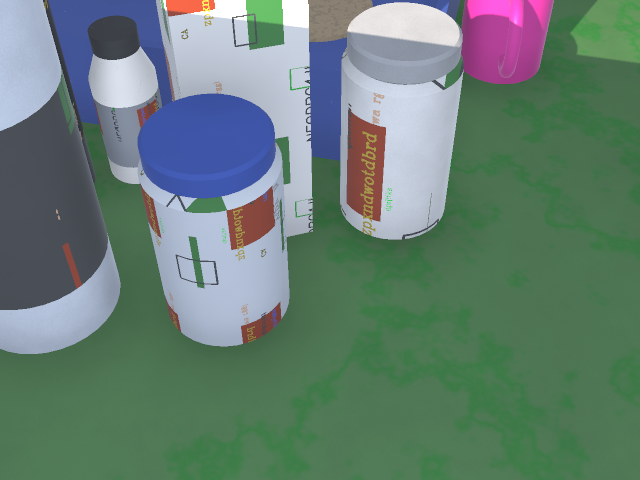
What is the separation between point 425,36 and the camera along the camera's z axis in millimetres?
449

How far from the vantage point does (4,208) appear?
392 millimetres

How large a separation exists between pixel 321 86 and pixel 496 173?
0.138m

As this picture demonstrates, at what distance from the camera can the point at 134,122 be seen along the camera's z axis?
53.4 cm

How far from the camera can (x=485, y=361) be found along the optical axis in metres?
0.464

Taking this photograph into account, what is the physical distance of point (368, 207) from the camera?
0.510 metres

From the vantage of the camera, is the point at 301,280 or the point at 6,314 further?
the point at 301,280

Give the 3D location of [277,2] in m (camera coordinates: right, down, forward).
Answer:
(-0.021, -0.119, 0.412)

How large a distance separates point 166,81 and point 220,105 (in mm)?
172

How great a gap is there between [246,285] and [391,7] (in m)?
0.180

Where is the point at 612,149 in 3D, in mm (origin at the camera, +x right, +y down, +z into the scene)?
(211, -65, 593)

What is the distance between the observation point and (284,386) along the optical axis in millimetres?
454

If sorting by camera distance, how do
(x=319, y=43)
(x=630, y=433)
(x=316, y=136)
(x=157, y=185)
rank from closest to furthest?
(x=157, y=185), (x=630, y=433), (x=316, y=136), (x=319, y=43)

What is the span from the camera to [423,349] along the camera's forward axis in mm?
470

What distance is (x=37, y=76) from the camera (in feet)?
1.207

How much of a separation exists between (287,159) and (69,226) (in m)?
0.133

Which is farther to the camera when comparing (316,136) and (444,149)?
(316,136)

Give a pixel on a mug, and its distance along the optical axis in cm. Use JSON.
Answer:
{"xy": [493, 36], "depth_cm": 62.2}
